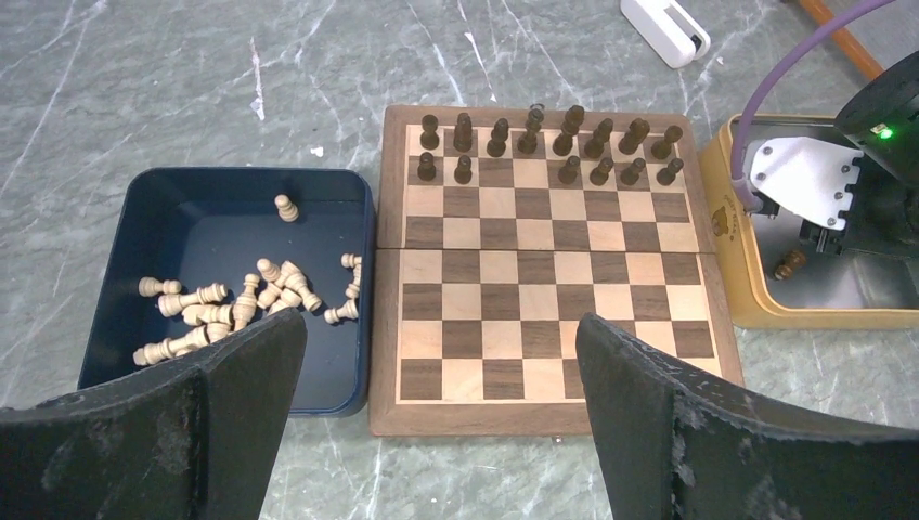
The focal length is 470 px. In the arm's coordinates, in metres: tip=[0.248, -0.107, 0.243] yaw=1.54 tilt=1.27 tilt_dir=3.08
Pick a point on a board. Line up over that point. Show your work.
Board: pixel (515, 251)
Spot straight below the gripper: (429, 393)
Offset right in the image ≈ 0.068 m
Offset up in the image ≈ 0.113 m
Image right, in the arm's axes = (cos(yaw), sin(yaw)) = (cos(1.54), sin(1.54)) = (0.031, 1.000)
Image up, in the arm's axes = (-sin(yaw), cos(yaw)) = (-1.000, 0.031)
Move = offset right × image right + offset up × image up = 0.068 × (0.031, 1.000) + 0.113 × (-1.000, 0.031) = (-0.111, 0.072) m
Target = tip + move = (0.248, -0.107) + (-0.111, 0.072) = (0.137, -0.035) m
Length of the move = √((-0.111)² + 0.072²) = 0.132 m
Already lined up (within 0.02 m)? 0.132 ≥ 0.02, so no
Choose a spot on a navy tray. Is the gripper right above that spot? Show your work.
Navy tray: pixel (199, 226)
Spot straight below the gripper: (429, 393)
Offset right in the image ≈ -0.202 m
Offset up in the image ≈ 0.138 m
Image right, in the arm's axes = (cos(yaw), sin(yaw)) = (cos(1.54), sin(1.54)) = (0.031, 1.000)
Image up, in the arm's axes = (-sin(yaw), cos(yaw)) = (-1.000, 0.031)
Move = offset right × image right + offset up × image up = -0.202 × (0.031, 1.000) + 0.138 × (-1.000, 0.031) = (-0.144, -0.198) m
Target = tip + move = (0.248, -0.107) + (-0.144, -0.198) = (0.104, -0.305) m
Length of the move = √((-0.144)² + (-0.198)²) = 0.245 m
Lined up (within 0.02 m)? 0.245 ≥ 0.02, so no
